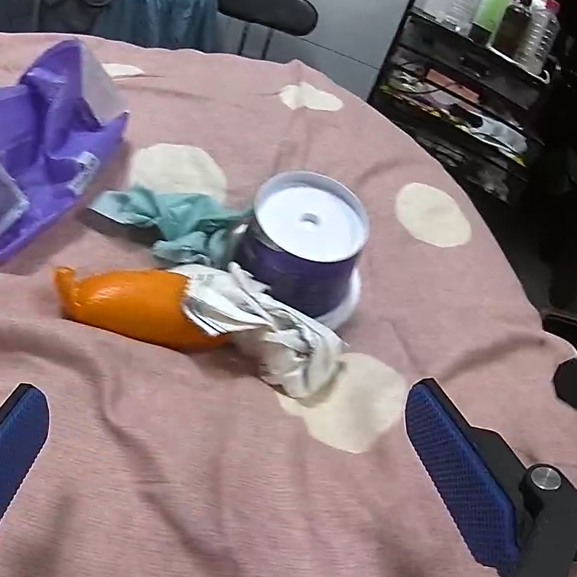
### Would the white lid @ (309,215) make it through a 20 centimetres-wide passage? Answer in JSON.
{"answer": true}

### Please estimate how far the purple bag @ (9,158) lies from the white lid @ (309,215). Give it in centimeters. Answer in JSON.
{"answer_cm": 16.3}

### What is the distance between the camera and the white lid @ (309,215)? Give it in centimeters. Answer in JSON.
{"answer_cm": 24.6}

